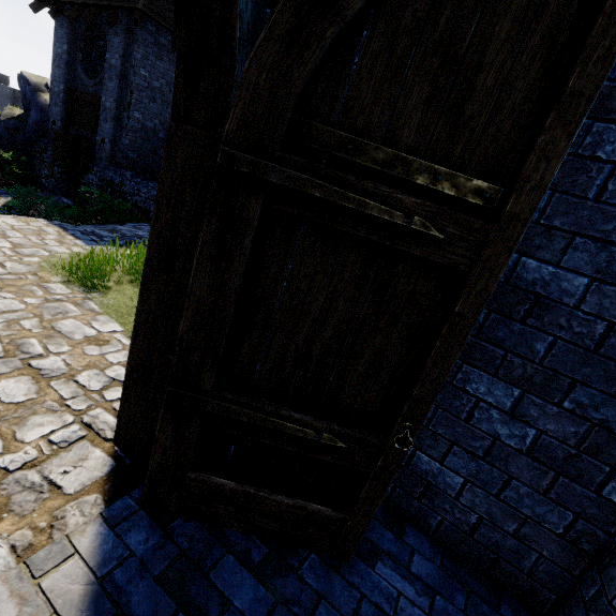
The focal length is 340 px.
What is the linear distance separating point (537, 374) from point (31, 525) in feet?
9.85

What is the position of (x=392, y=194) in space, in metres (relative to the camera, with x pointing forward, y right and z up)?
(1.47, 0.35, 0.48)

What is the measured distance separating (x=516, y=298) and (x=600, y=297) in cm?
39

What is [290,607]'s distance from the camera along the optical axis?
1849mm

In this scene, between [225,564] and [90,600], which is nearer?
[90,600]

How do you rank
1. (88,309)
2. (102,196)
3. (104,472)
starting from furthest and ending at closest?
(102,196) → (88,309) → (104,472)

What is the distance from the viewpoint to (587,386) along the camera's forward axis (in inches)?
80.1

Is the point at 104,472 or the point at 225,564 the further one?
the point at 104,472

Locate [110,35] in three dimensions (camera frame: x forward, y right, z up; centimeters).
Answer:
(1252, -739, 1016)

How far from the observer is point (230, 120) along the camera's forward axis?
1365mm

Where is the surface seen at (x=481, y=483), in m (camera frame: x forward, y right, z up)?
(2.37, 1.17, -1.19)

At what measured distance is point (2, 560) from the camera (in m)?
1.61

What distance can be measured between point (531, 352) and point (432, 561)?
1.60 m

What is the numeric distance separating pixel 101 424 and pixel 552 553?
3.20m

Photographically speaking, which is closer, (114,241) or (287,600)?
(287,600)

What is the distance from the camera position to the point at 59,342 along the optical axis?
10.8ft

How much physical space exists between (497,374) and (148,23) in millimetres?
16230

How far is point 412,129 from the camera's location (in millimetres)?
1453

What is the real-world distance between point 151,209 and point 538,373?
42.7 feet

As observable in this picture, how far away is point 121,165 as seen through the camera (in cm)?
1351

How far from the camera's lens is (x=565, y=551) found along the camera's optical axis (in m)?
2.19

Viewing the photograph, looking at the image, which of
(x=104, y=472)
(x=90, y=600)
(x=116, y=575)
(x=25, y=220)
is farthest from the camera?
(x=25, y=220)

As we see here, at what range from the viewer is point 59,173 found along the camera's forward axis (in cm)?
1510
